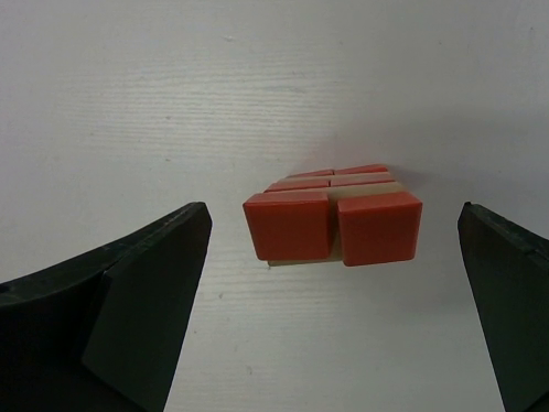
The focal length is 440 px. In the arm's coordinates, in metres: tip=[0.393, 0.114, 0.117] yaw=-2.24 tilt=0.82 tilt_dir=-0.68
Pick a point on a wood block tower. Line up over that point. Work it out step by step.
Wood block tower: pixel (333, 220)
Spot straight below the gripper: (331, 210)
Offset right in the image: about 0.001 m
Offset up in the image: about -0.006 m
Image right, in the arm's axes = (cos(yaw), sin(yaw)) = (cos(-2.24), sin(-2.24)) = (-0.620, -0.784)
Image up, in the arm's axes = (-sin(yaw), cos(yaw)) = (0.784, -0.620)
Move = offset right * image right + offset up * image up = 0.001 * (-0.620, -0.784) + (-0.006) * (0.784, -0.620) = (-0.005, 0.003) m
New position = tip + move = (0.393, 0.114) + (-0.005, 0.003) = (0.388, 0.117) m
Length of the move = sqrt((-0.005)^2 + 0.003^2) = 0.006 m
Lined up before the move (within 0.02 m)? 0.006 < 0.02, so yes
